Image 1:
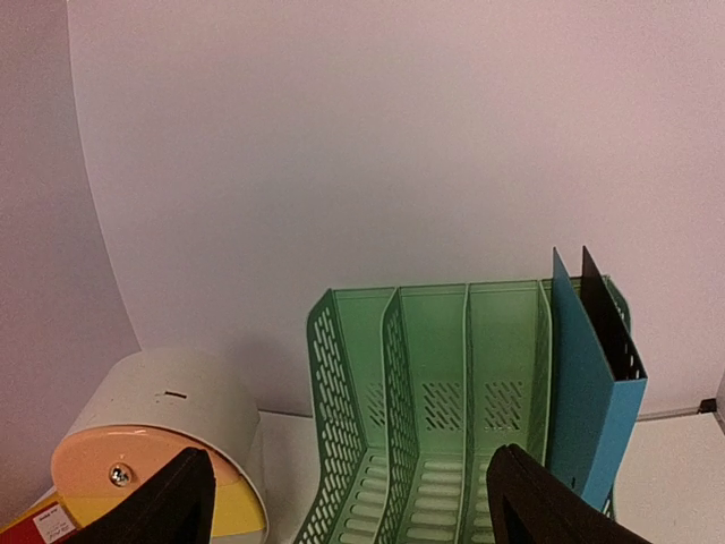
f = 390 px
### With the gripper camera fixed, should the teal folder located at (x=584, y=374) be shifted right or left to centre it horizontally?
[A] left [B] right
[A]

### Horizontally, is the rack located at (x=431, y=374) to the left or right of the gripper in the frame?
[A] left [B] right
[B]

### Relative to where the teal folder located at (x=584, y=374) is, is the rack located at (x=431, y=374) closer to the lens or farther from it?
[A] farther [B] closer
[A]

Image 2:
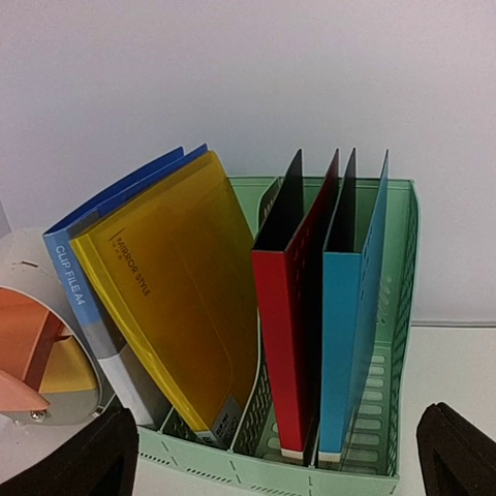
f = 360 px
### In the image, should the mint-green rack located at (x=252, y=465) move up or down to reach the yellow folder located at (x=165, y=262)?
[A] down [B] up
[B]

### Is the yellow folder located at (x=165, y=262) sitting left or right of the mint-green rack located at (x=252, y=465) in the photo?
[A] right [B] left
[B]

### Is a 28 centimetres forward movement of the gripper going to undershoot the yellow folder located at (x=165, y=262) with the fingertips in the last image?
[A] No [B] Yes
[A]

